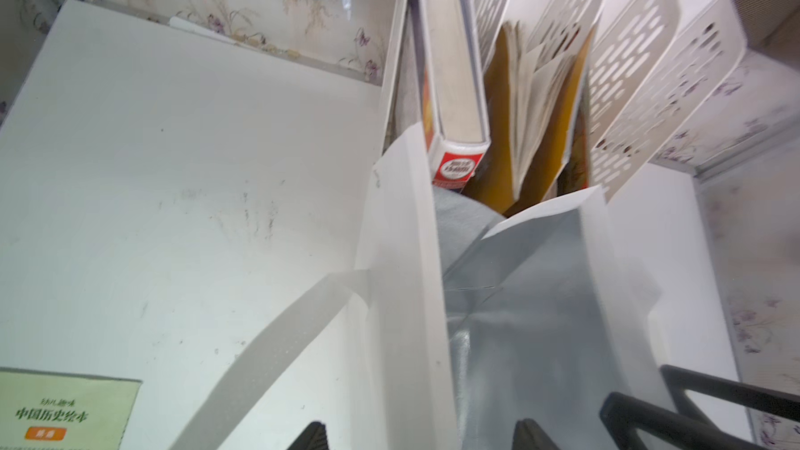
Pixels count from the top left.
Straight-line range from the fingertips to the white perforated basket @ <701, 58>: 45 cm.
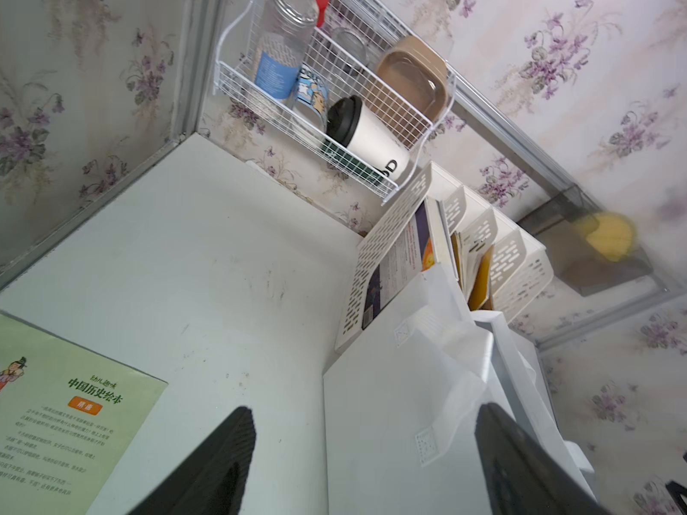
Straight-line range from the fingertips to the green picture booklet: 41 cm.
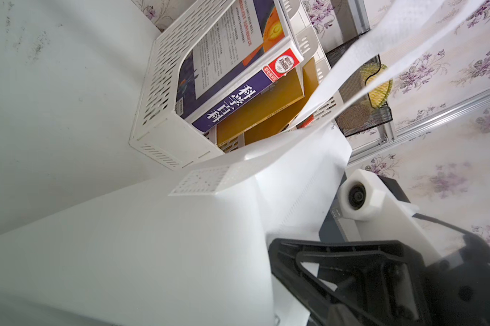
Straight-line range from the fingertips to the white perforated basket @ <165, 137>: 30 cm.
